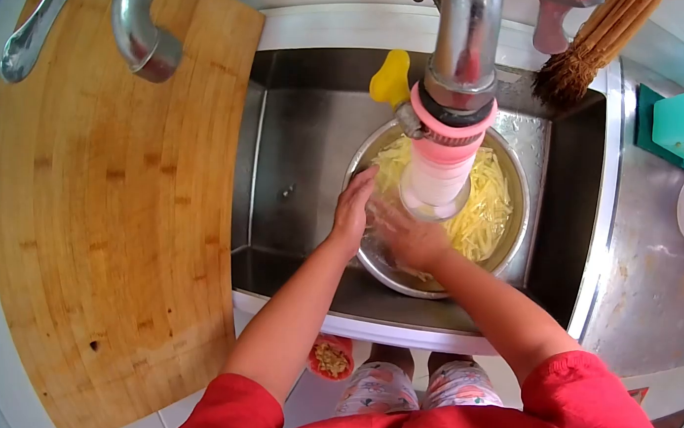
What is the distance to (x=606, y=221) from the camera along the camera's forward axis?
29.2 centimetres

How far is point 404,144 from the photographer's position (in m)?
0.490

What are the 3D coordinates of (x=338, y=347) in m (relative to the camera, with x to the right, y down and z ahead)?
(-0.033, 0.529, 1.137)

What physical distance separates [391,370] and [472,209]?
0.400 m

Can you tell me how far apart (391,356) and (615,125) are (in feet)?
2.380

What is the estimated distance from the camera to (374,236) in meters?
0.516

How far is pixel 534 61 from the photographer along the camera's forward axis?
0.300 metres

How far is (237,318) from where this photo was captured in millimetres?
447

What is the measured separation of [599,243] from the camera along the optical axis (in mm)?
296

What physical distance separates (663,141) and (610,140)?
0.104 m

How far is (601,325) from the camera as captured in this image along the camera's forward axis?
0.977 feet

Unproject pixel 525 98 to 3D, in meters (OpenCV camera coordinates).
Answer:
(0.296, -0.195, 0.409)

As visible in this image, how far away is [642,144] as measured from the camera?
0.843 feet

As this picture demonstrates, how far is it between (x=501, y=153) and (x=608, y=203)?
0.194 m

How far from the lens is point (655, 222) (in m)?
0.266

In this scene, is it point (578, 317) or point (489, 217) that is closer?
point (578, 317)

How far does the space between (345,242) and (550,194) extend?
0.364 meters

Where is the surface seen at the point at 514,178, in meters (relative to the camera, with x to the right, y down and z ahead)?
(0.275, -0.059, 0.429)

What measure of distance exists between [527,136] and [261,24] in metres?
0.492
